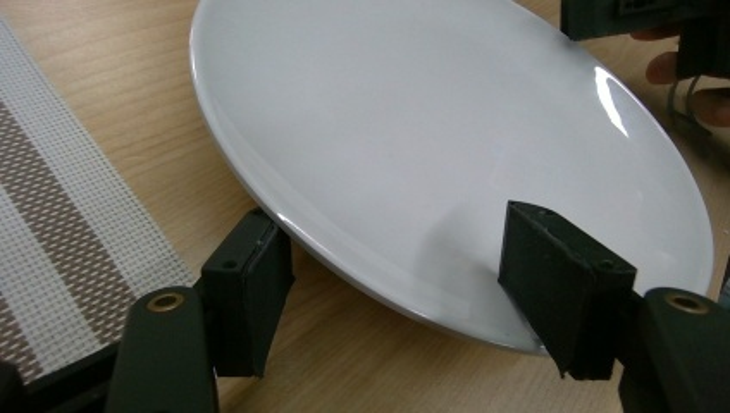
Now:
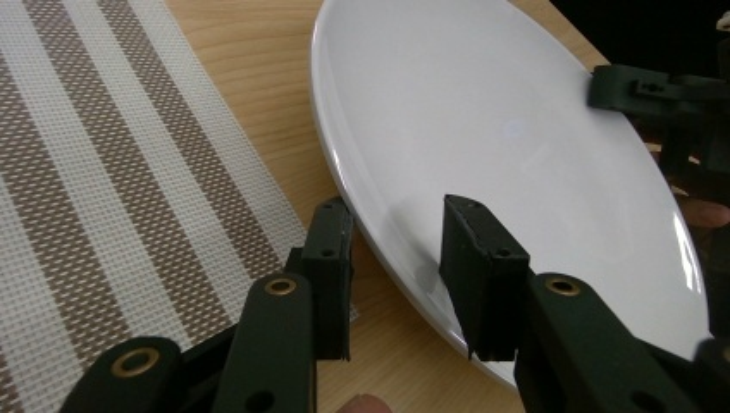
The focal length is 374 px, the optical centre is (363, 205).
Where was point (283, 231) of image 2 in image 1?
[146, 261]
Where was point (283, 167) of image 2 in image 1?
[152, 181]
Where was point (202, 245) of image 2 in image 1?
[24, 300]
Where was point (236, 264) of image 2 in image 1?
[74, 315]
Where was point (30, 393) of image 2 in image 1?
out of view
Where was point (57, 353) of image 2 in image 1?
out of view
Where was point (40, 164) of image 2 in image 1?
out of view
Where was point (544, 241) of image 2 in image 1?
hidden
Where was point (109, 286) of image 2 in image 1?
out of view
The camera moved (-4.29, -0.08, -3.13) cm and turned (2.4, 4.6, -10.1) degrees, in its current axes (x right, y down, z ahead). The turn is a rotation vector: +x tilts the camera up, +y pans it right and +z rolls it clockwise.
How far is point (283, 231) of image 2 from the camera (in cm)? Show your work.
In image 1: (146, 261)
Lens distortion: small
Without the rotation = (146, 261) rotated by (-2.4, -4.6, 10.1) degrees = (94, 236)
Disparity in x = 94 − 283 = -189 px
Pixels from centre = 94 − 363 = -269 px
Depth = (focal length × move right − pixels from centre × move ahead) / disparity = (374 × (-4.29) − (-269) × (-3.13)) / (-189) = (-1604.46 − 841.97) / (-189) = -2446.43 / (-189) = 12.9 cm
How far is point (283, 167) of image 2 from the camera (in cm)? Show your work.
In image 1: (152, 181)
Lens distortion: small
Without the rotation = (152, 181) rotated by (-2.4, -4.6, 10.1) degrees = (118, 155)
Disparity in x = 118 − 283 = -165 px
Pixels from centre = 118 − 363 = -245 px
Depth = (focal length × move right − pixels from centre × move ahead) / disparity = (374 × (-4.29) − (-245) × (-3.13)) / (-165) = (-1604.46 − 766.85) / (-165) = -2371.31 / (-165) = 14.4 cm
